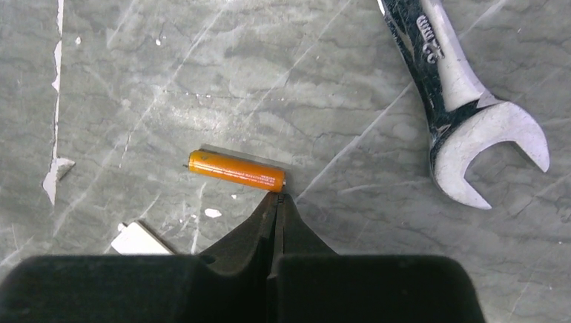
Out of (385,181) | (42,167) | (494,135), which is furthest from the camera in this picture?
(42,167)

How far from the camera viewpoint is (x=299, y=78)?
0.429 ft

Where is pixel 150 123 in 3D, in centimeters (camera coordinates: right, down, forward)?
(-6.2, -1.7, 14.8)

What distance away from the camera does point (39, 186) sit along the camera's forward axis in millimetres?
170

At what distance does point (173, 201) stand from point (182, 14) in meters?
0.087

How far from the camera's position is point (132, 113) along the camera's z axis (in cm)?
14.7

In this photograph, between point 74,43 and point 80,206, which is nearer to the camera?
point 74,43

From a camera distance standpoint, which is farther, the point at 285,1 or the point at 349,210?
the point at 349,210

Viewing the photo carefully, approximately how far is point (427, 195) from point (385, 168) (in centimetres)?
2.3

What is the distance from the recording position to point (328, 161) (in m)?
0.142

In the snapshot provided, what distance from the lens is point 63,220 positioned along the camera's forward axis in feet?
0.579

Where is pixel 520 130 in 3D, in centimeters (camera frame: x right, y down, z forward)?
(8.8, -1.2, 11.8)

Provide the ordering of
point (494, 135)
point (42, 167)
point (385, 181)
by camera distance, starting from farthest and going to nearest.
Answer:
point (42, 167) → point (385, 181) → point (494, 135)

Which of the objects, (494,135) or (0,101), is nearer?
(494,135)

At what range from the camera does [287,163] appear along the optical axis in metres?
0.146

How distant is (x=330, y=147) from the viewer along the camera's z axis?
0.140 meters

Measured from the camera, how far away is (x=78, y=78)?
144 millimetres

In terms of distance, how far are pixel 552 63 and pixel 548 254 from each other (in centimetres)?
8.7

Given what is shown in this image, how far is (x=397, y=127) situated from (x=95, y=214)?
0.521ft

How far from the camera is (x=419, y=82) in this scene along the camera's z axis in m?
0.120

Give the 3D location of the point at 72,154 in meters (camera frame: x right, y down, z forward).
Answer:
(-0.106, -0.003, 0.160)

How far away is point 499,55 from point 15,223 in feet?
0.829

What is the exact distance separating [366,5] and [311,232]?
85 mm
